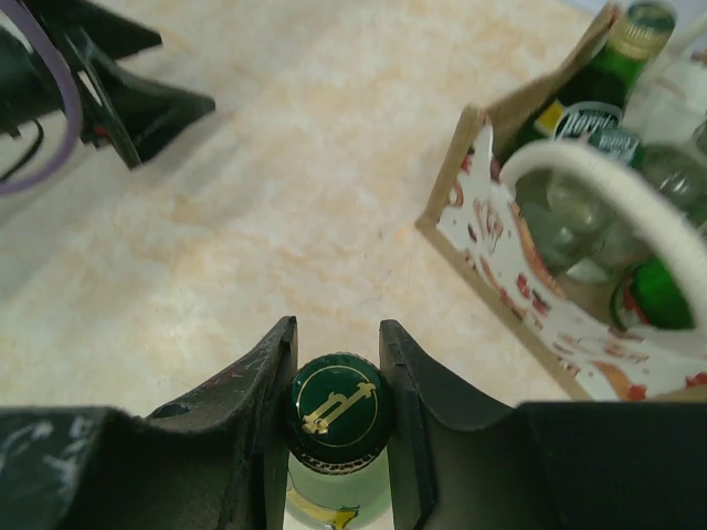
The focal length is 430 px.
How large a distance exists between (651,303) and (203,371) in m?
0.342

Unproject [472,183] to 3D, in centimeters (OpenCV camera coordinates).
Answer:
(8.0, -5.7, 29.0)

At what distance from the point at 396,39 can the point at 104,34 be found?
0.916 ft

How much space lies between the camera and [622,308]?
33.4 centimetres

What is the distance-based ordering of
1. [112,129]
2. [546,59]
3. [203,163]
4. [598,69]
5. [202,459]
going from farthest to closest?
[546,59], [203,163], [112,129], [598,69], [202,459]

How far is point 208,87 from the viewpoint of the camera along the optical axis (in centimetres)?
43.8

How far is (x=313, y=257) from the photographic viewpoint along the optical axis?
0.373m

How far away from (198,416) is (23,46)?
301mm

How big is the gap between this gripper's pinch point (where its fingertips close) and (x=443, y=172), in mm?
190

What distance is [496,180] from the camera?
0.232 metres

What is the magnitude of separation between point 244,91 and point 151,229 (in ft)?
0.555

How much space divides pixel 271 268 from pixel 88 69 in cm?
18.7

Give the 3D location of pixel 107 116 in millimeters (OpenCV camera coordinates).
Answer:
(-159, -98, 277)

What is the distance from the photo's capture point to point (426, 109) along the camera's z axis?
1.404 feet

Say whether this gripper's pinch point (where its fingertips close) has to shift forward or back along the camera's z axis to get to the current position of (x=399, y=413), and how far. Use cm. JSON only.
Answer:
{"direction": "back", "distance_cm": 7.7}

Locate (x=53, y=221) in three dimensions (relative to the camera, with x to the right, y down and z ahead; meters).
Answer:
(-0.270, -0.043, 0.386)

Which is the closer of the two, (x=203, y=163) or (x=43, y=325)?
(x=43, y=325)

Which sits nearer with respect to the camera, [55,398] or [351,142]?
[55,398]

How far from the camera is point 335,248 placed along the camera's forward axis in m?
0.375

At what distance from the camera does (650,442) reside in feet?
0.105

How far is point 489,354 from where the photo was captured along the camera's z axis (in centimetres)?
34.3

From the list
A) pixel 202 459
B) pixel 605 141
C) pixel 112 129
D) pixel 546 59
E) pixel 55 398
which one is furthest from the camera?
pixel 546 59

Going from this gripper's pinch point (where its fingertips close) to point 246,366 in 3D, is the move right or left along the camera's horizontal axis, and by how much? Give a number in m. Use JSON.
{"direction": "left", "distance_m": 0.021}

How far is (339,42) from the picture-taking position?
0.460 m

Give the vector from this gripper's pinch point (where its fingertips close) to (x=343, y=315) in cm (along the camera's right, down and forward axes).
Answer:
(-0.5, 1.8, 20.6)

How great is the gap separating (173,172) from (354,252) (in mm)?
187

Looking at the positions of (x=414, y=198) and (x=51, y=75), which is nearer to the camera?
(x=51, y=75)
